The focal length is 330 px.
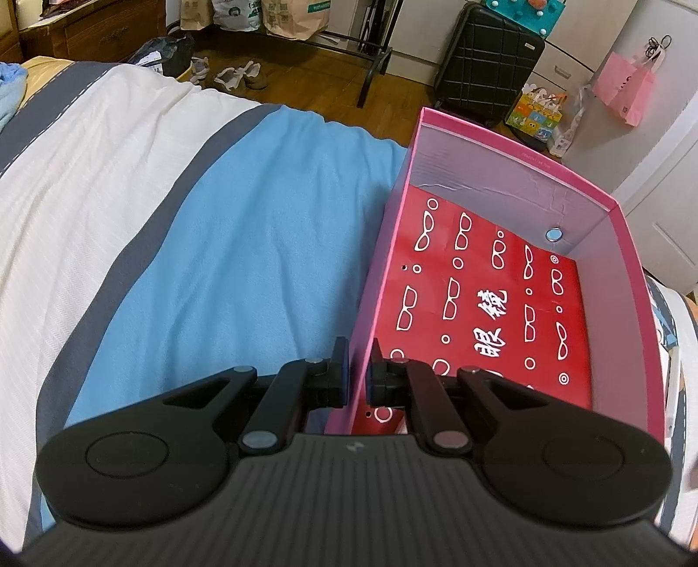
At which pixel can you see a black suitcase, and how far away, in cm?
(488,65), 105.5 cm

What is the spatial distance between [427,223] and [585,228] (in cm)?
16.4

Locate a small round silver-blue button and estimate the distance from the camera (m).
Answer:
[554, 234], 0.277 m

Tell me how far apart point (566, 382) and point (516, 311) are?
0.075 m

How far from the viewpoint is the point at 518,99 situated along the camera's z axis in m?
1.239

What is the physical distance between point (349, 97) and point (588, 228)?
3.789 feet

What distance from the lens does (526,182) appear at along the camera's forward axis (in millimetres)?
244

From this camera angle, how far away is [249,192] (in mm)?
275

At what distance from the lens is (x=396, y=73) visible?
4.477ft

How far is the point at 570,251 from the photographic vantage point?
0.927 feet

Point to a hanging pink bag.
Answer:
(624,87)

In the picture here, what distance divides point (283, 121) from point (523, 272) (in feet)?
0.983

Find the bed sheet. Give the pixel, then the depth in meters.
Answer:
(217, 240), 0.244 meters

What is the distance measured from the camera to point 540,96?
121.7 centimetres

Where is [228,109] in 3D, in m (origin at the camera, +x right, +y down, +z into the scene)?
(-0.150, -0.193, 0.343)

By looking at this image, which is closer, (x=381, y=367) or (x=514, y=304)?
(x=381, y=367)

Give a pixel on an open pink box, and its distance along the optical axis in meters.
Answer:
(515,152), 0.228 meters

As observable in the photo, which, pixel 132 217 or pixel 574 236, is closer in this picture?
pixel 132 217

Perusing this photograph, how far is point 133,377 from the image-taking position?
0.176m

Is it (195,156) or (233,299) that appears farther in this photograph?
(195,156)

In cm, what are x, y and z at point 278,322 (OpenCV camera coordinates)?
(-5.2, 3.8, 22.1)

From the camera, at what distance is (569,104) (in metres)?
1.195
